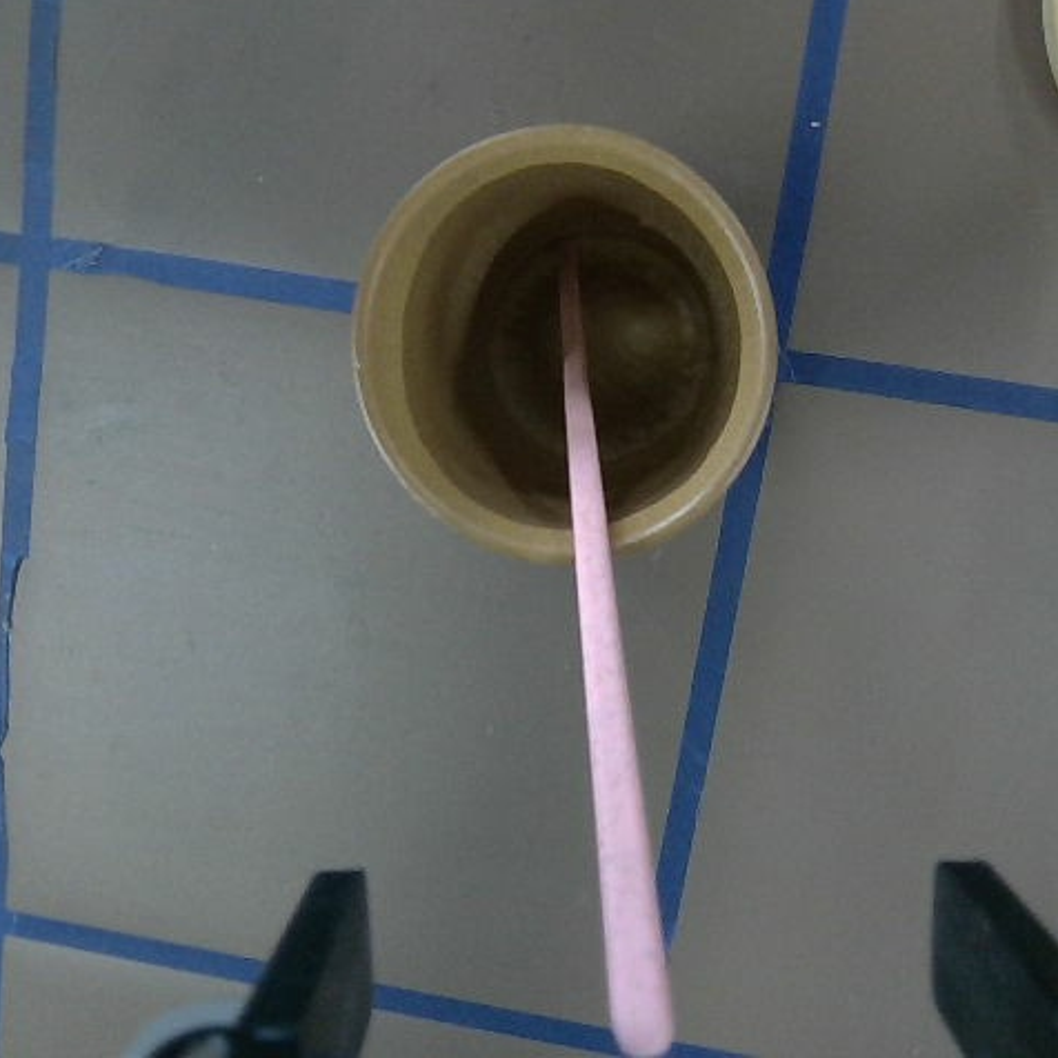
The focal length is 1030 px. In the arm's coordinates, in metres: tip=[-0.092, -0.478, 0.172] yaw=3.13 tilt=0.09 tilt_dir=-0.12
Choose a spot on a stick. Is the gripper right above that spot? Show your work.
Stick: at (605, 725)
Spot straight below the gripper: (645, 896)
Error right in the picture ≈ -0.005 m
Error up in the picture ≈ 0.025 m
Picture right, in the arm's axes = (cos(yaw), sin(yaw)) = (cos(3.13), sin(3.13)) = (-1.000, 0.012)
Picture up, in the arm's axes = (-sin(yaw), cos(yaw)) = (-0.012, -1.000)
Move = error right · picture right + error up · picture up = -0.005 · (-1.000, 0.012) + 0.025 · (-0.012, -1.000) = (0.005, -0.025) m
New position = tip + move = (-0.092, -0.478) + (0.005, -0.025) = (-0.087, -0.503) m
Length of the move = √(0.005² + (-0.025)²) = 0.025 m
Lined up (within 0.02 m)? 0.025 ≥ 0.02, so no
